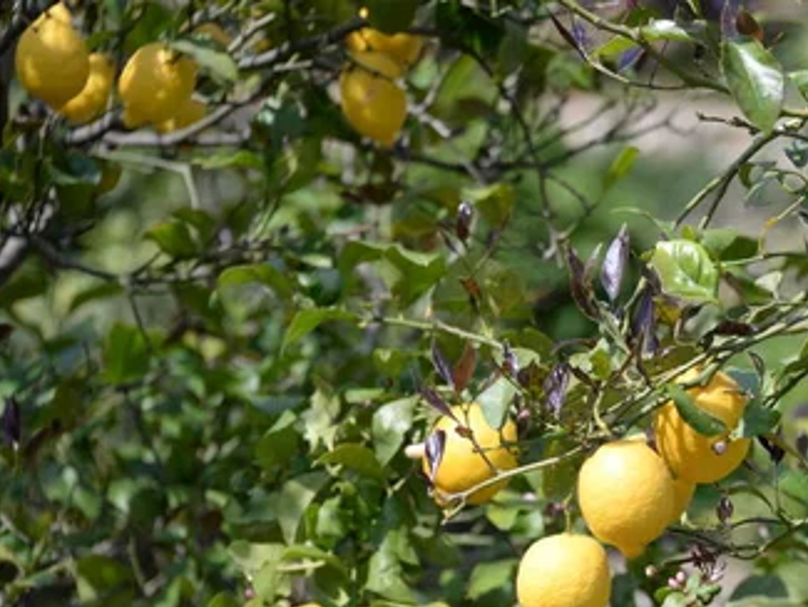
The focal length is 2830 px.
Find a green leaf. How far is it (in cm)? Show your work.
Location: (754, 80)
Edges: (739, 41), (771, 128)
Size in the image = √((771 − 739)² + (128 − 41)²) = 93 px
Physical size ≈ 6.1 cm
Distance = focal length × physical size ÷ size in the image = 2830 × 6.1 ÷ 93 = 185.6 cm
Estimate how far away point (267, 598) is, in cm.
236.0
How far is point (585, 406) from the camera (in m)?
1.958
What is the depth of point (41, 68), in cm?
242.5
